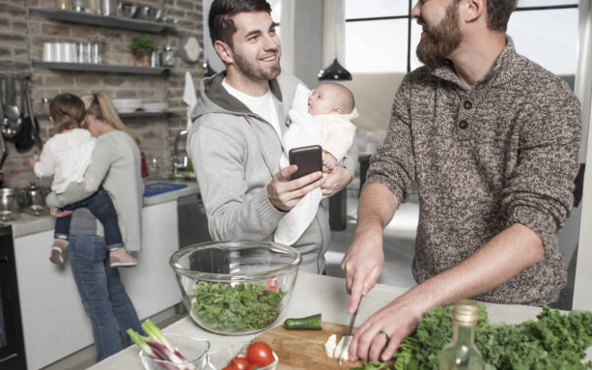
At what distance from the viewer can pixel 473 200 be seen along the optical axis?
156 centimetres

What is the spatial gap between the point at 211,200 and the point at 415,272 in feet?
2.33

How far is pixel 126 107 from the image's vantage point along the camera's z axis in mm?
4150

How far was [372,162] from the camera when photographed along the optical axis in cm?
179

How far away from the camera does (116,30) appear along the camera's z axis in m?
4.23

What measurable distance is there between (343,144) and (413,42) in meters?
5.68

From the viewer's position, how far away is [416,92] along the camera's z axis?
67.0 inches

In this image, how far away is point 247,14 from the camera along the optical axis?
6.41ft

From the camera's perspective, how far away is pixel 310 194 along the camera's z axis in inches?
74.4

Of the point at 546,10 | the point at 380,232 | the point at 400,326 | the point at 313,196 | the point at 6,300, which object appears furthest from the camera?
the point at 546,10

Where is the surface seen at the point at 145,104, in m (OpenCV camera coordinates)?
(-1.20, -0.64, 4.34)

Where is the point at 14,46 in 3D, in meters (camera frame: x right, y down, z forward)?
(-1.76, -0.86, 3.44)

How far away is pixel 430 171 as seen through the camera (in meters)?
1.65

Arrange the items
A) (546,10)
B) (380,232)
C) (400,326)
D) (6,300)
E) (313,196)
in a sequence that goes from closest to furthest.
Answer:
(400,326) → (380,232) → (313,196) → (6,300) → (546,10)

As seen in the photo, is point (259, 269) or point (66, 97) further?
point (66, 97)

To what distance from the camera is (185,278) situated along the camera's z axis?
1.29m

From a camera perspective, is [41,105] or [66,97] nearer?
[66,97]

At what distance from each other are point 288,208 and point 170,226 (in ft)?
7.93

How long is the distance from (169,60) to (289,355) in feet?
12.5

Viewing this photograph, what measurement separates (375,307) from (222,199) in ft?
1.98

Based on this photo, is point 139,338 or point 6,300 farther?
point 6,300

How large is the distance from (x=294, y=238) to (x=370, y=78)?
606cm

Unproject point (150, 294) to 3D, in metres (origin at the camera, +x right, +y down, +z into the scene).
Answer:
(-1.00, 0.75, 3.73)
